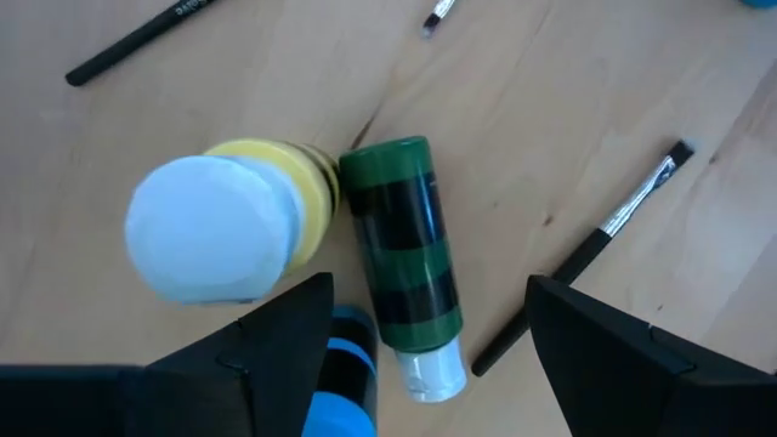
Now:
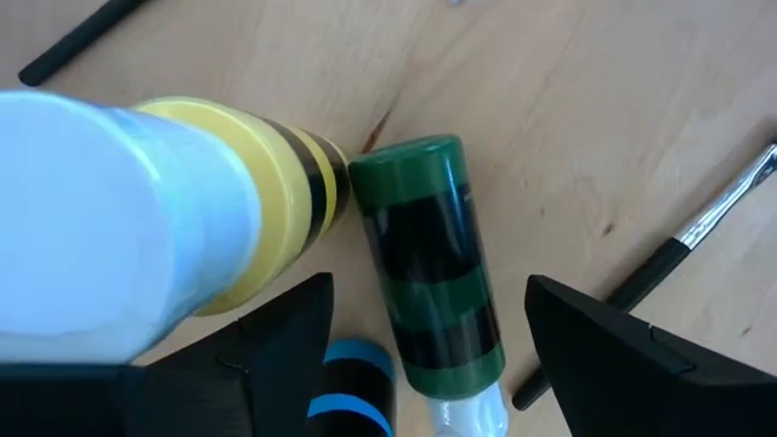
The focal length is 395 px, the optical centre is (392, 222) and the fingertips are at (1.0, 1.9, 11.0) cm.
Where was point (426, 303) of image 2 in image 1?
[398, 267]
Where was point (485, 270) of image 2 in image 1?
[446, 244]
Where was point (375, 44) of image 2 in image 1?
[363, 65]
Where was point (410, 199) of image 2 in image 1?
[387, 182]
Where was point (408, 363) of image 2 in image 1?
[384, 321]
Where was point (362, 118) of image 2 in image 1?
[350, 123]
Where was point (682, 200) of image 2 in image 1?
[604, 199]
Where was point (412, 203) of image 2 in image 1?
[388, 185]
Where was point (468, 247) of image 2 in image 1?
[431, 223]
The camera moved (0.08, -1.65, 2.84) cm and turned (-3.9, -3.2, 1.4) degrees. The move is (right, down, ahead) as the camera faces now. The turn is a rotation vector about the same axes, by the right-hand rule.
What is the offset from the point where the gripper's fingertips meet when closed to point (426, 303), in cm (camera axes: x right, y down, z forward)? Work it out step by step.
In image 1: (398, 267)
Lens distortion: small
Without the rotation = (398, 267) rotated by (3.9, 3.2, -1.4) degrees = (421, 240)
Parallax in y = 240 - 303 = -63 px
Pixels from centre = 240 - 222 = 18 px
Depth = (focal length * move down - pixels from centre * move ahead) / parallax = (395 * (-1.65) - 18 * 2.84) / (-63) = (-651.75 - 51.12) / (-63) = -702.87 / (-63) = 11.2 cm
Right of the camera = (x - centre x) * depth / focal length = (426 - 392) * 11.2 / 395 = 1.0 cm
Down from the camera = (y - centre y) * depth / focal length = (303 - 222) * 11.2 / 395 = 2.3 cm
Offset = (right, down, depth) - fingertips = (1.0, 2.3, 11.2) - (1.0, 1.9, 11.0) = (0.0, 0.4, 0.2) cm
Is that point where the fingertips would close? yes
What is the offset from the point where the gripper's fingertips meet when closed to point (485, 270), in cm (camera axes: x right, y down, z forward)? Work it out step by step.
In image 1: (446, 244)
Lens distortion: small
Without the rotation = (446, 244) rotated by (3.9, 3.2, -1.4) degrees = (469, 216)
Parallax in y = 216 - 270 = -54 px
Pixels from centre = 216 - 222 = -6 px
Depth = (focal length * move down - pixels from centre * move ahead) / parallax = (395 * (-1.65) - (-6) * 2.84) / (-54) = (-651.75 - (-17.04)) / (-54) = -634.71 / (-54) = 11.8 cm
Right of the camera = (x - centre x) * depth / focal length = (485 - 392) * 11.8 / 395 = 2.8 cm
Down from the camera = (y - centre y) * depth / focal length = (270 - 222) * 11.8 / 395 = 1.4 cm
Offset = (right, down, depth) - fingertips = (2.8, 1.4, 11.8) - (1.0, 1.9, 11.0) = (1.8, -0.5, 0.8) cm
Is that point where the fingertips would close? maybe
